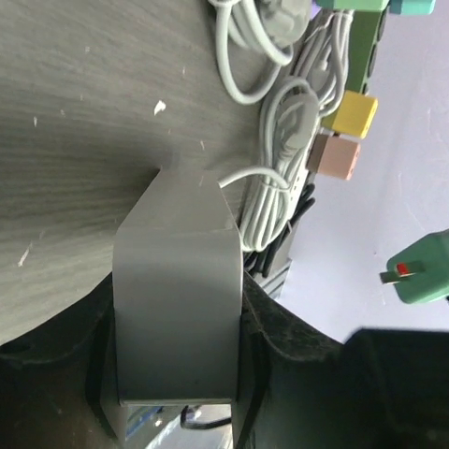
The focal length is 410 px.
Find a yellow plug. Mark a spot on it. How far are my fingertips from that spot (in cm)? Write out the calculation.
Where the fingertips would meet: at (178, 275), depth: about 14.9 cm
Yellow plug: at (349, 121), depth: about 41.2 cm
Ahead = object depth - fingertip depth = 41.2 - 14.9 = 26.3 cm
Right of the fingertips: about 17.1 cm
Down from the fingertips: about -12.6 cm
Straight-line distance = sqrt(ahead^2 + right^2 + down^2) = sqrt(26.3^2 + 17.1^2 + (-12.6)^2) = 33.8 cm
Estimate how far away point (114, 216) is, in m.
0.22
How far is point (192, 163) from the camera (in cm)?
27.5
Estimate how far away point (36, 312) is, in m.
0.19
